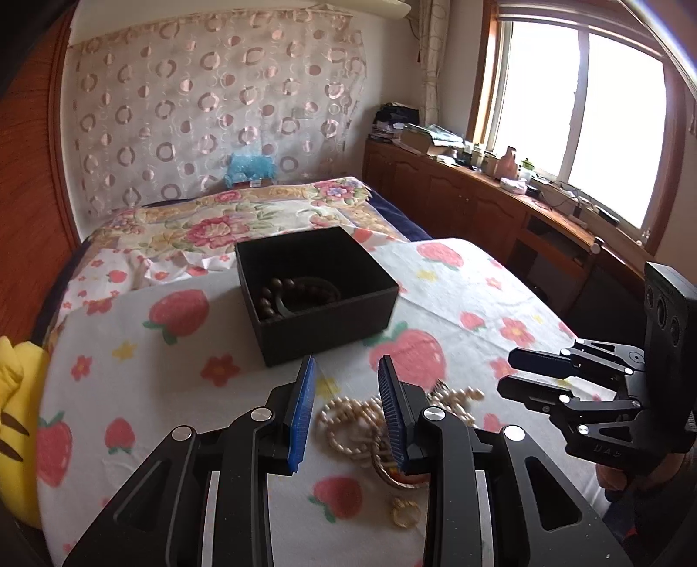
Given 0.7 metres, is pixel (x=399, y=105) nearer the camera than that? No.
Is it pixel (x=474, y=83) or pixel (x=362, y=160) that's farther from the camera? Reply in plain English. Pixel (x=362, y=160) is deeper.
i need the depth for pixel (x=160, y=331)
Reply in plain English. Roughly 0.229 metres.
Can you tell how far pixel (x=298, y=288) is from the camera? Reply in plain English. About 0.284 metres.
